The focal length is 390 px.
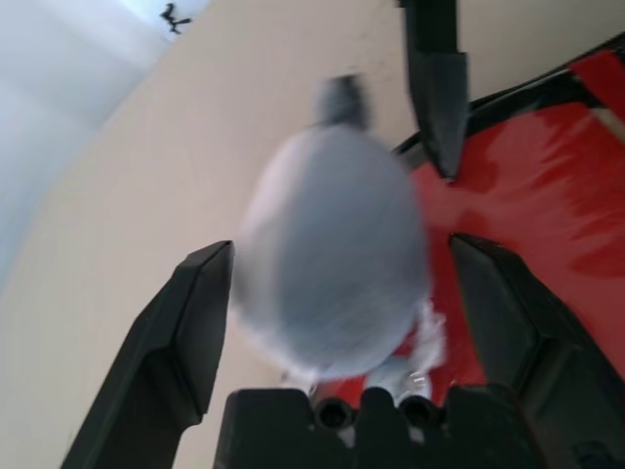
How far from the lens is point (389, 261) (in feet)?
0.400

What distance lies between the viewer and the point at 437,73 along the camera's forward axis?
0.154 meters

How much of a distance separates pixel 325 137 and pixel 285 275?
0.165 ft

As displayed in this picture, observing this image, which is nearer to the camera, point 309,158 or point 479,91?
point 309,158

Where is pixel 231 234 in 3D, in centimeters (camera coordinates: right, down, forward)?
(-5.9, -0.2, 28.0)

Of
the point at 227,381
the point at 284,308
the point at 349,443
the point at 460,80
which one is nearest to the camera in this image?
the point at 349,443

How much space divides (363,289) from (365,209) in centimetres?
2.5

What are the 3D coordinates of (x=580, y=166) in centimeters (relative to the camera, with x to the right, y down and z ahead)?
(9.5, -2.5, 13.7)

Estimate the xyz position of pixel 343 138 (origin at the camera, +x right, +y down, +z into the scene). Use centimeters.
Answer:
(1.0, -3.4, 13.3)

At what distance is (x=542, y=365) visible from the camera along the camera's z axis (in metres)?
0.073

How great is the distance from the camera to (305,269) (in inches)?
4.55

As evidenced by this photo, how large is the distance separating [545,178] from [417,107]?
0.057 m

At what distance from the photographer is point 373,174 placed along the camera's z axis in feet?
0.420

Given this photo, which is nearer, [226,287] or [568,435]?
[568,435]

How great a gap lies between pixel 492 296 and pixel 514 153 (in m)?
0.089

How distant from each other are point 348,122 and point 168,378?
10.3 centimetres

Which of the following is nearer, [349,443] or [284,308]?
[349,443]

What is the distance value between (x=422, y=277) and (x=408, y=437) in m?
0.077

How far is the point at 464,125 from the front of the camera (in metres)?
0.165

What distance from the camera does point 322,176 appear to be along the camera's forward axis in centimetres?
12.2

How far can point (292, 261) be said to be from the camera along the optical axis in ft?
0.379

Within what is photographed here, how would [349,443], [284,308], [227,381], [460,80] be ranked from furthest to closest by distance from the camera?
[227,381] > [460,80] > [284,308] > [349,443]

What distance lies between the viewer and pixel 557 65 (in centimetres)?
17.0
